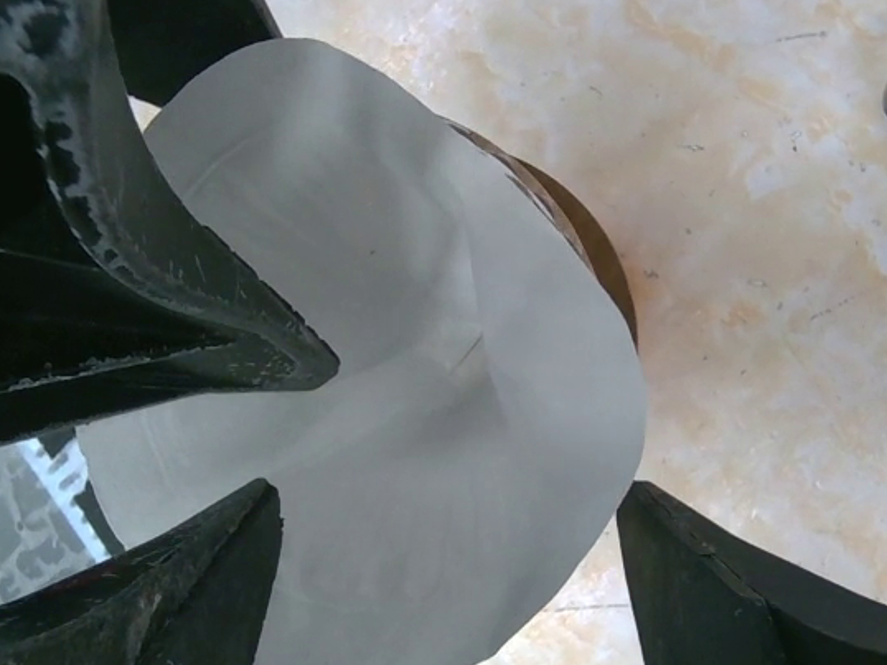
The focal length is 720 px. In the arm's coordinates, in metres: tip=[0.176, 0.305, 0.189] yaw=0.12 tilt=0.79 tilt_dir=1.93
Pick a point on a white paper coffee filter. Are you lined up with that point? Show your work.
White paper coffee filter: pixel (342, 228)
Where the gripper would land if lowered vertically: (547, 401)
Offset right in the picture ~ -0.020 m
Offset up in the picture ~ 0.053 m
Picture right, in the arm's axes = (cos(yaw), sin(yaw)) = (cos(0.12), sin(0.12)) = (0.993, 0.120)
Picture up, in the arm's axes = (-sin(yaw), cos(yaw)) = (-0.120, 0.993)
Move = offset right * picture right + offset up * picture up = -0.020 * (0.993, 0.120) + 0.053 * (-0.120, 0.993) = (-0.026, 0.050) m
Target = tip + move = (0.176, 0.305) + (-0.026, 0.050) = (0.150, 0.355) m
Distance to move = sqrt((-0.026)**2 + 0.050**2) = 0.056 m
Lined up (within 0.02 m)? 0.056 >= 0.02, so no
